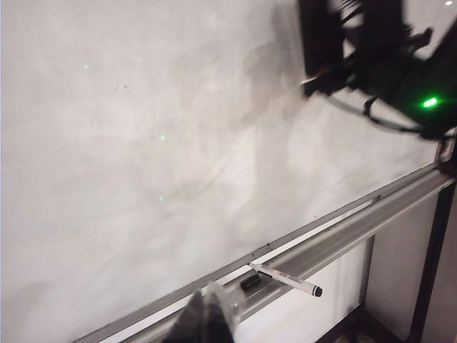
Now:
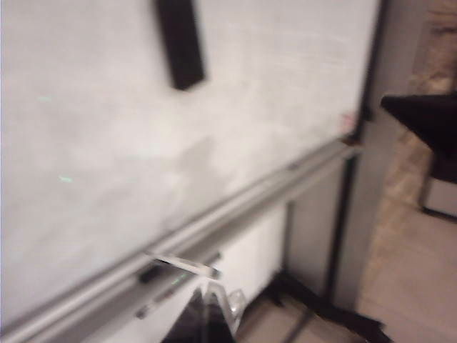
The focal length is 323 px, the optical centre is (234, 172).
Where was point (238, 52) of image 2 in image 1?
hidden
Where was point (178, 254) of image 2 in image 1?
[274, 267]
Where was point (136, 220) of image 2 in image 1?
[241, 229]
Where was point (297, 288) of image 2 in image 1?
[376, 329]
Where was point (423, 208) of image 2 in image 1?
out of view
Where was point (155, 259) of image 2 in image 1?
[254, 269]
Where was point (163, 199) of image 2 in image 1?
[264, 212]
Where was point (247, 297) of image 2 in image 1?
[320, 331]
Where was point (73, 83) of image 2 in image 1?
[209, 102]
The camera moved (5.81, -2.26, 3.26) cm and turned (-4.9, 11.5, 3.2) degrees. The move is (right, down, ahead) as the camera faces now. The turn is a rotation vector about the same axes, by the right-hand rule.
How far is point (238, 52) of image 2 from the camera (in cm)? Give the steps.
Same point in image 1: hidden, so can't triangulate
Depth ≈ 54.5 cm
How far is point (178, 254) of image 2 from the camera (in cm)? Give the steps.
Same point in image 1: (274, 267)
Lens distortion: small
Corrected for the turn = (274, 267) rotated by (4.9, -11.5, -3.2) degrees = (213, 237)
Shift in x = 213 − 178 = 35 px
Pixels from centre = 213 − 234 = -21 px
Depth = (focal length × move right − pixels from centre × move ahead) / shift = (323 × 5.81 − (-21) × 3.26) / 35 = (1876.63 − (-68.46)) / 35 = 1945.09 / 35 = 55.6 cm
